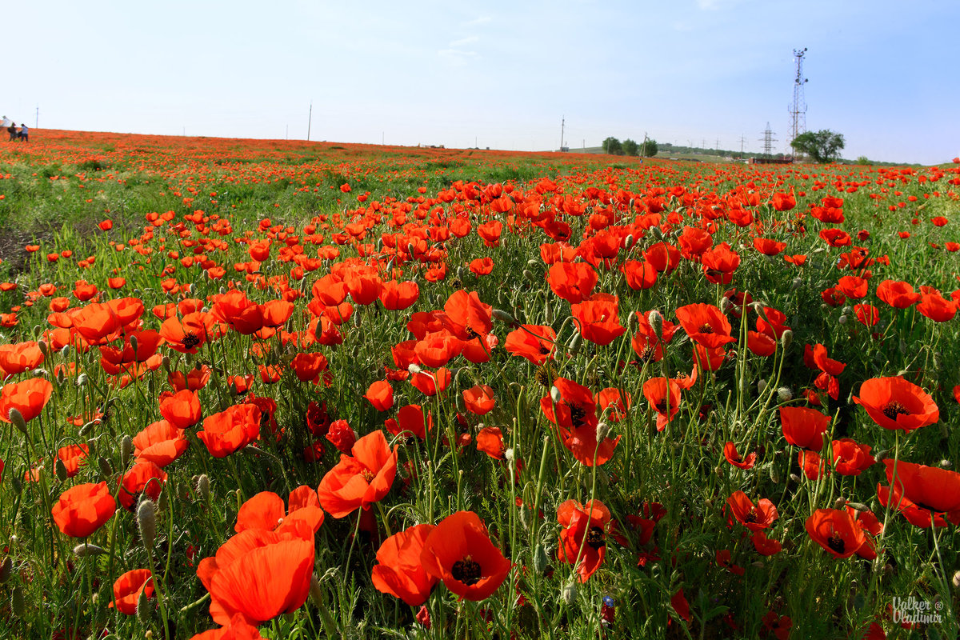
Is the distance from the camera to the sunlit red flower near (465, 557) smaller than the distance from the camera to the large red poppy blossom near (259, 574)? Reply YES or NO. NO
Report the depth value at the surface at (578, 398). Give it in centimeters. ~62.8 cm
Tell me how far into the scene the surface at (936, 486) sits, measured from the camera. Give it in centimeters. ~57.3 cm
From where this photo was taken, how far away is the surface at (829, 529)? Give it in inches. ~23.0 in
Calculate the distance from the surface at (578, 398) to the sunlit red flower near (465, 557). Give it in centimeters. ~21.3 cm
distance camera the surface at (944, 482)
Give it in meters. ~0.570 m
